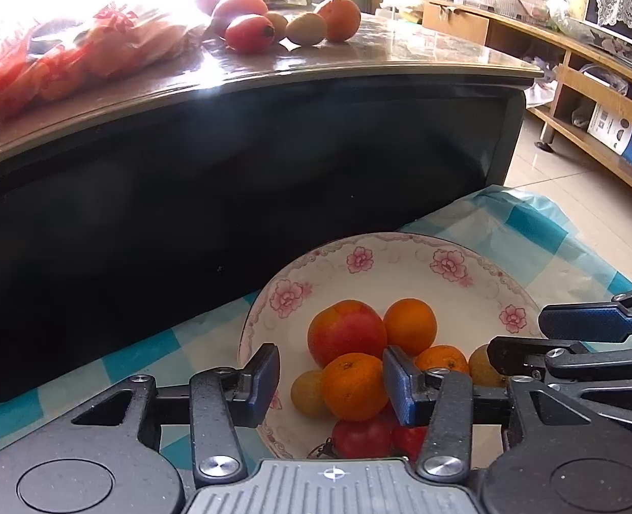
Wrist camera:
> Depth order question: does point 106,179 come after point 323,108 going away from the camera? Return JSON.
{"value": false}
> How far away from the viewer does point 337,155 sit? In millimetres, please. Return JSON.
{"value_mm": 239}
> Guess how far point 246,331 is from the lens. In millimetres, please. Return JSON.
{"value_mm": 206}
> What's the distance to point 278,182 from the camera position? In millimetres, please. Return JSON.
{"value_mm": 231}
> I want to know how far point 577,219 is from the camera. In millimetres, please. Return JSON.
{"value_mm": 801}
